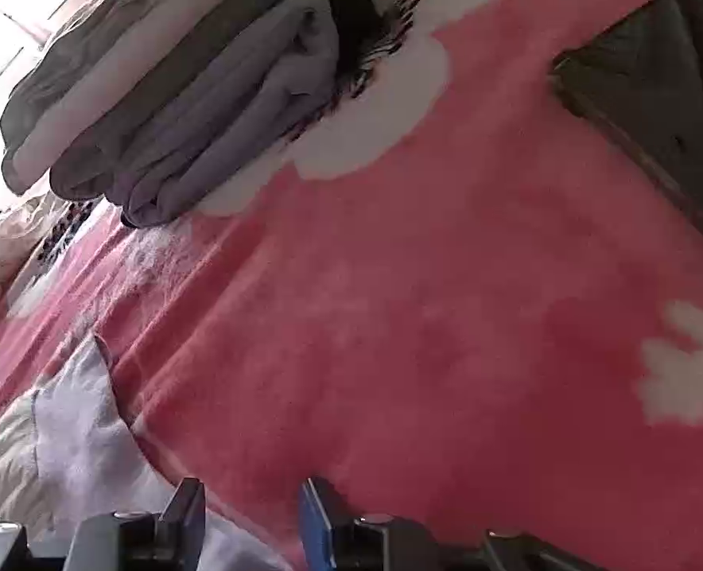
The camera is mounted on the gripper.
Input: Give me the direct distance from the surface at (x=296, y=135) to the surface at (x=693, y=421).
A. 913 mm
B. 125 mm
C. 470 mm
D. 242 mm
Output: D
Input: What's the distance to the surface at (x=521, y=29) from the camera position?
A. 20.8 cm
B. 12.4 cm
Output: A
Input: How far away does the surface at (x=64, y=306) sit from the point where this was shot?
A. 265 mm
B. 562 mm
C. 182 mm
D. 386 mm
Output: D
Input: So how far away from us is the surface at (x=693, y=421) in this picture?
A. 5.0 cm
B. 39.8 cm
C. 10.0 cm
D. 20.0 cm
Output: C
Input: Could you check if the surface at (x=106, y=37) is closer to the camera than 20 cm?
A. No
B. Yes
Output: A
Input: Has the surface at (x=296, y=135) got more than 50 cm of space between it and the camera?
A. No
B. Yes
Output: A
